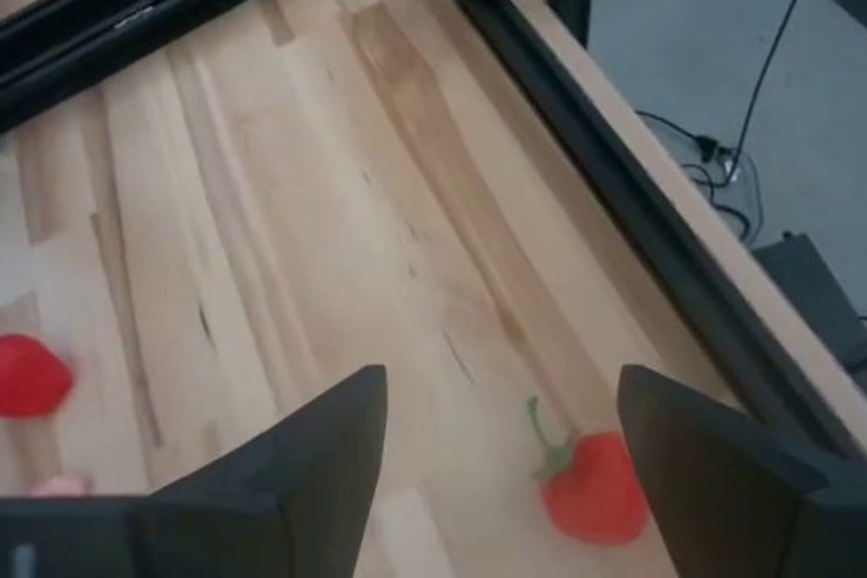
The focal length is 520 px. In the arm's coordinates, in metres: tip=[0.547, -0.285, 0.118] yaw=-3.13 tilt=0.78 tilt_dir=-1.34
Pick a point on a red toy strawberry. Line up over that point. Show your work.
Red toy strawberry: pixel (10, 382)
Spot straight below the gripper: (548, 444)
Error right in the image ≈ -0.253 m
Error up in the image ≈ 0.030 m
Image right, in the arm's axes = (cos(yaw), sin(yaw)) = (cos(-3.13), sin(-3.13)) = (-1.000, -0.012)
Image up, in the arm's axes = (-sin(yaw), cos(yaw)) = (0.012, -1.000)
Move = error right · image right + error up · image up = -0.253 · (-1.000, -0.012) + 0.030 · (0.012, -1.000) = (0.253, -0.027) m
New position = tip + move = (0.547, -0.285) + (0.253, -0.027) = (0.800, -0.312) m
Distance to move = √(0.253² + (-0.027)²) = 0.254 m
Lined up to begin with (within 0.02 m)? 0.254 ≥ 0.02, so no
